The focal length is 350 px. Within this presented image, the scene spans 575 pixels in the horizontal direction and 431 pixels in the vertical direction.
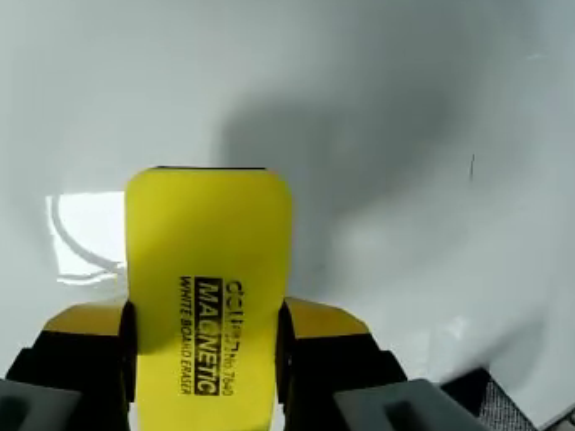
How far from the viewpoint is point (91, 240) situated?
0.553 feet

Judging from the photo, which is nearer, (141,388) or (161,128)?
(141,388)

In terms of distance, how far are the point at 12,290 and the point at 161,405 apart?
149 mm

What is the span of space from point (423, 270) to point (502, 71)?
5.06 inches

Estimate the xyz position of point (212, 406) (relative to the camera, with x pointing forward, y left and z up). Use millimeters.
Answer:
(100, 20, -62)

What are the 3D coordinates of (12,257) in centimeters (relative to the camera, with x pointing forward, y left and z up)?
(16.5, 16.0, -3.3)

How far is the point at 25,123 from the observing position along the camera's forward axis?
147 millimetres

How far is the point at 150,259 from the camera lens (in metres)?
0.090

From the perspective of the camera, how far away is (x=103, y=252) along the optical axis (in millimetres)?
171

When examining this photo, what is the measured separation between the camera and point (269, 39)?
156mm

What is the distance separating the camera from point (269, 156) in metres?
0.170

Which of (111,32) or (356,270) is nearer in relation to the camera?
(111,32)

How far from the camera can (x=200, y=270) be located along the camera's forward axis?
93 millimetres

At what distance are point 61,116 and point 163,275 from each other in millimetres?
120

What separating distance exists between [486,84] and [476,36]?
2.9cm

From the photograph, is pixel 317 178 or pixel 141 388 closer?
pixel 141 388

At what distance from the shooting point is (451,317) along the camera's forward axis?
0.701 feet
